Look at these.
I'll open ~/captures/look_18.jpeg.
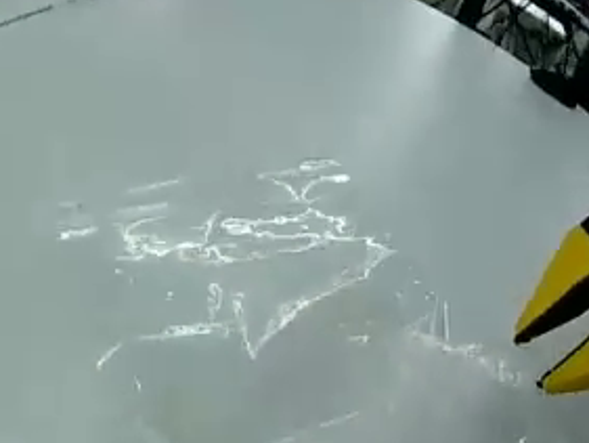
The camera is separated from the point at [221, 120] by 281 millimetres.
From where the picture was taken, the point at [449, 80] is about 473 millimetres away.
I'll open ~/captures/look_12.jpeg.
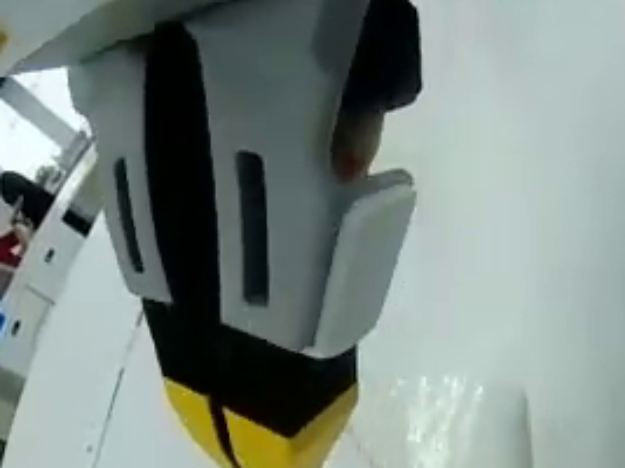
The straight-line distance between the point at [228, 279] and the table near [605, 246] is 197 millimetres.
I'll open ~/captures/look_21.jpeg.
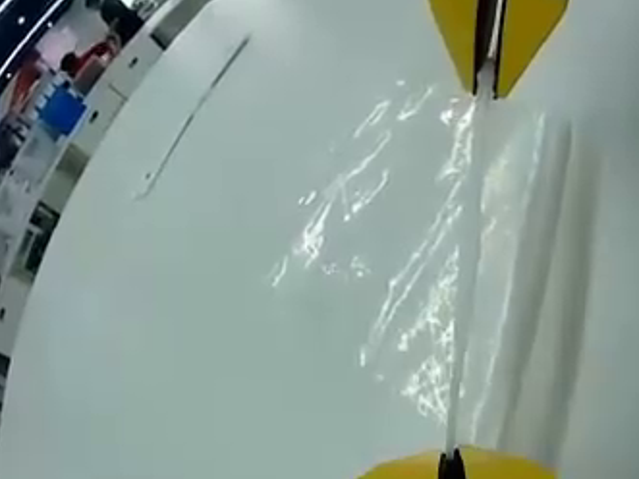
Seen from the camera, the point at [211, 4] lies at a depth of 1139 millimetres.
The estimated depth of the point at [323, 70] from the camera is 387 millimetres.
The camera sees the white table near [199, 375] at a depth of 280 millimetres.
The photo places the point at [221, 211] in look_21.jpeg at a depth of 363 millimetres.
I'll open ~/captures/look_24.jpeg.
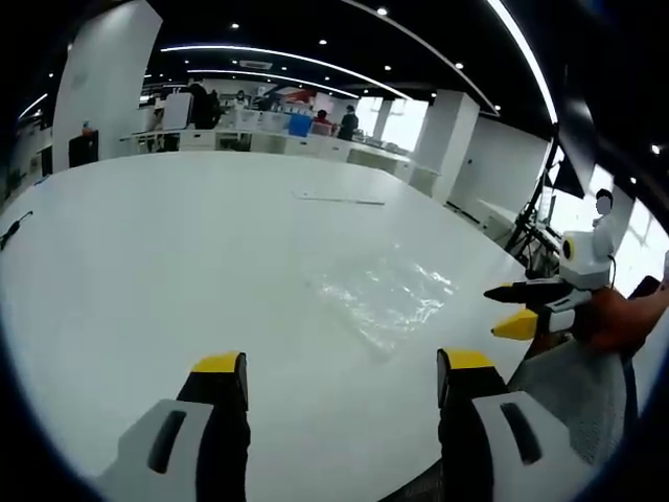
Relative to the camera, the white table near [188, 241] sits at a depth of 300 millimetres.
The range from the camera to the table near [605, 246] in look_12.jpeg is 212 millimetres.
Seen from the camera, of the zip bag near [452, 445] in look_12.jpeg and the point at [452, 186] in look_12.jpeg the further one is the point at [452, 186] in look_12.jpeg.
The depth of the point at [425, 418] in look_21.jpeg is 168 millimetres.
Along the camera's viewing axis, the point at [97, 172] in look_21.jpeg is 837 millimetres out.
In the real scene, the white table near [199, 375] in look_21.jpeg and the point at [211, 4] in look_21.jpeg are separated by 1236 millimetres, point to point.
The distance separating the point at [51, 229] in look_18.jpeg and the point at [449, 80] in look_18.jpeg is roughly 445 millimetres.
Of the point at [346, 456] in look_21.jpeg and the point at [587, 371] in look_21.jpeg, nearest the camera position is the point at [587, 371] in look_21.jpeg.
